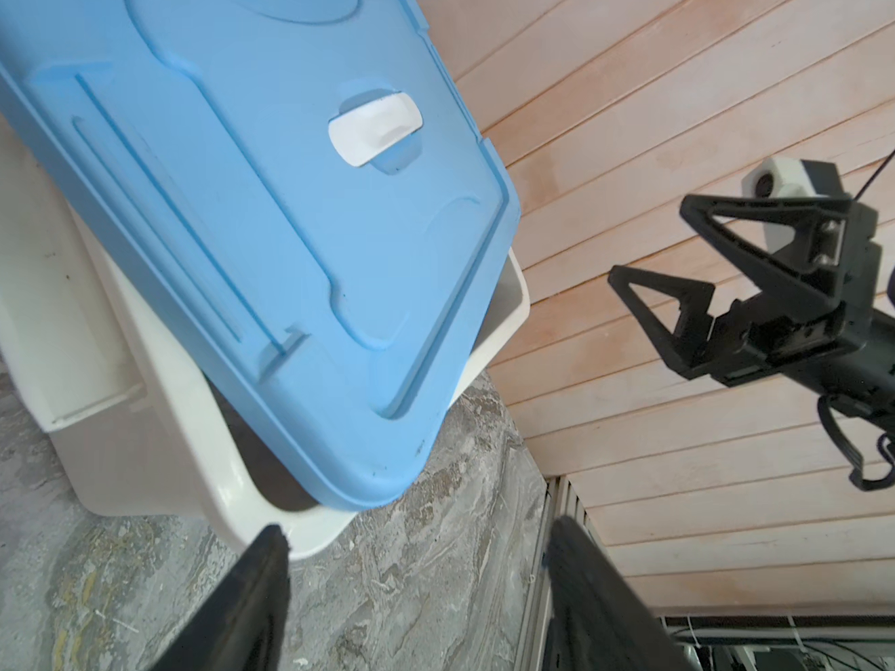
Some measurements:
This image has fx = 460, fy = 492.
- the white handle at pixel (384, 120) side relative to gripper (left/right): left
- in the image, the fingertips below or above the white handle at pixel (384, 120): below
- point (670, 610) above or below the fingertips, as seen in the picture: below
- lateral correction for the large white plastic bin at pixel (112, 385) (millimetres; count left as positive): +95
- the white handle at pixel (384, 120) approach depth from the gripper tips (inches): 8.4
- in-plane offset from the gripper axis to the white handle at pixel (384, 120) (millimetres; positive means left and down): [+16, -49]
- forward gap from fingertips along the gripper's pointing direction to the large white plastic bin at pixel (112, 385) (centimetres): 5.5
